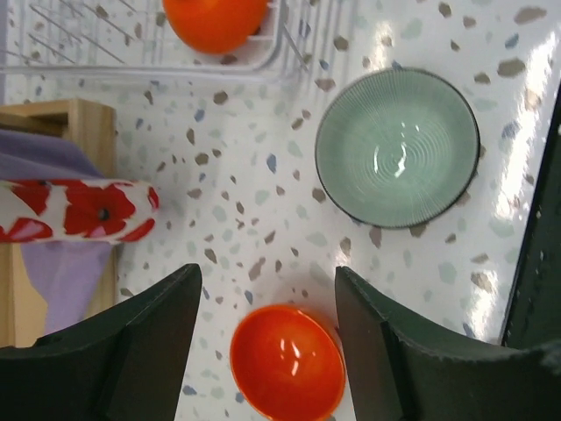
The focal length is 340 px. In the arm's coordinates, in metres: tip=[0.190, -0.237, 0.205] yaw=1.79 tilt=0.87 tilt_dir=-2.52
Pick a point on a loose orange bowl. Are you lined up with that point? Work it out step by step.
Loose orange bowl: at (288, 361)
Going straight down, the gripper lands at: (360, 227)
Gap right in the picture: about -0.061 m
Gap up in the picture: about -0.133 m
Picture right, in the arm's axes = (cos(yaw), sin(yaw)) = (cos(1.79), sin(1.79)) = (-0.217, 0.976)
Picture up, in the arm's axes = (-sin(yaw), cos(yaw)) = (-0.976, -0.217)
Move = gap right * picture right + gap up * picture up = -0.061 * (-0.217, 0.976) + (-0.133) * (-0.976, -0.217) = (0.143, -0.031) m
New position = tip + move = (0.190, -0.237) + (0.143, -0.031) = (0.333, -0.268) m
Distance to move = sqrt(0.143^2 + (-0.031)^2) = 0.146 m
Lined up (within 0.02 m)? 0.146 >= 0.02, so no
